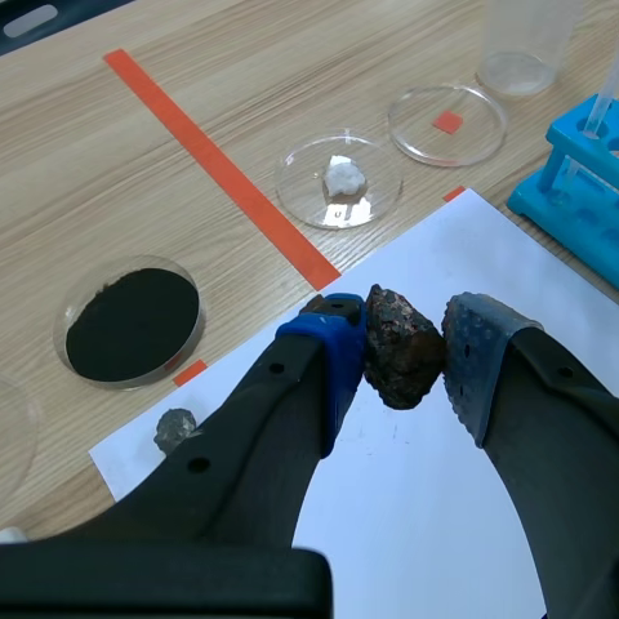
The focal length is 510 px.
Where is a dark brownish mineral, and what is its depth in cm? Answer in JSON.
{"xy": [405, 347], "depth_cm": 12.8}
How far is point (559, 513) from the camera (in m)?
0.093
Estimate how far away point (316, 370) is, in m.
0.107
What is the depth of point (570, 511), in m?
0.090
